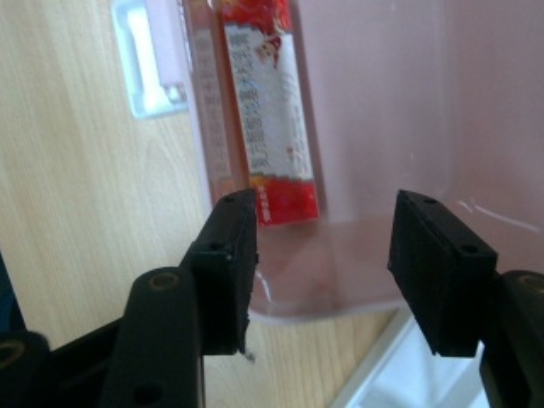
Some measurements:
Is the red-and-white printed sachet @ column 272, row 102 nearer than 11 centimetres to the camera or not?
nope
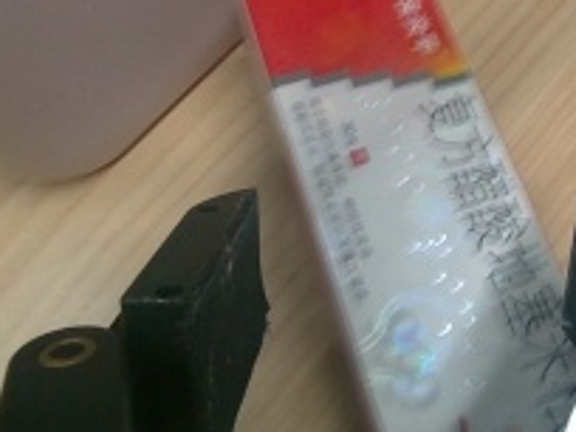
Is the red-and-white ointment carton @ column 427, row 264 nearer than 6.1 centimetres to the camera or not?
nope
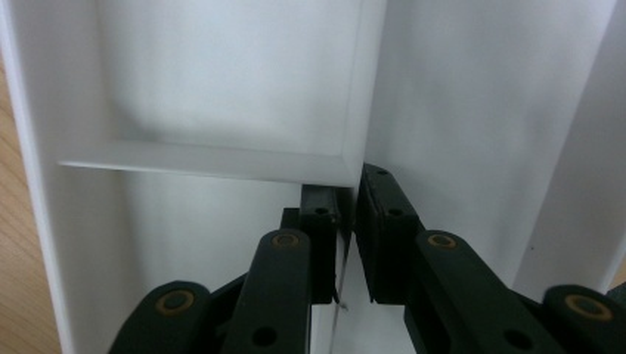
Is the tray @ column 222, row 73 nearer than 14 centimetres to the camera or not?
yep
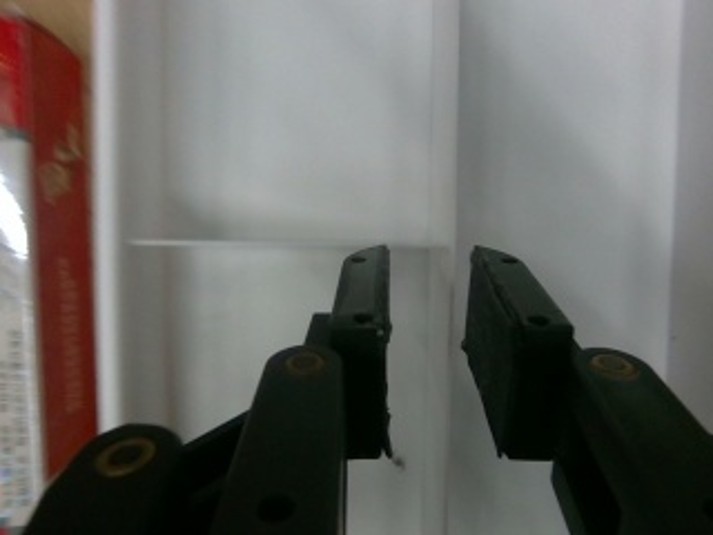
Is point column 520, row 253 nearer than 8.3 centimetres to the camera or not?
nope
